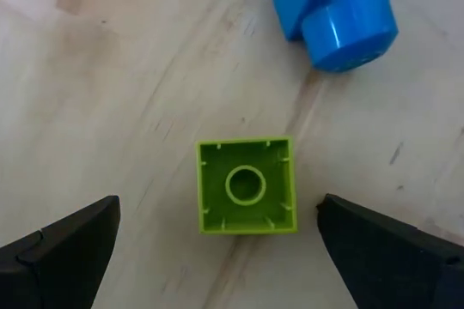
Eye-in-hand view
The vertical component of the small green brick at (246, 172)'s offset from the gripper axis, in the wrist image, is 2 cm up.
